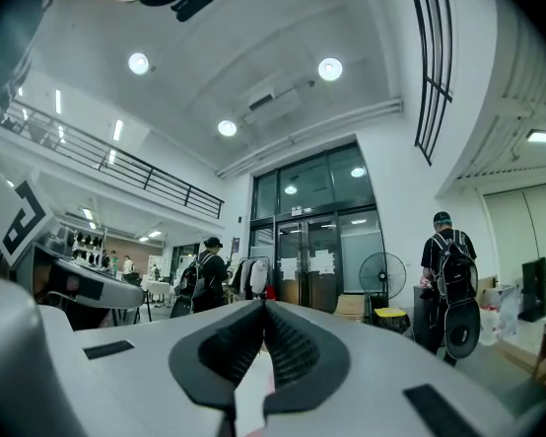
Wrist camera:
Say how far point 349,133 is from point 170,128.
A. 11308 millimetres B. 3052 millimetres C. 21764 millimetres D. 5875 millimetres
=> D
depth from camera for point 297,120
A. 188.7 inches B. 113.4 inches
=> A
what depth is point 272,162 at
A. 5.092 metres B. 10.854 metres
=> A
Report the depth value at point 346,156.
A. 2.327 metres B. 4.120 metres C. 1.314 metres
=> B
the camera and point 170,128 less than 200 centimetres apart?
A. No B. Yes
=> A
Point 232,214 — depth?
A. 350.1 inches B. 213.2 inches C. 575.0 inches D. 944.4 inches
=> B
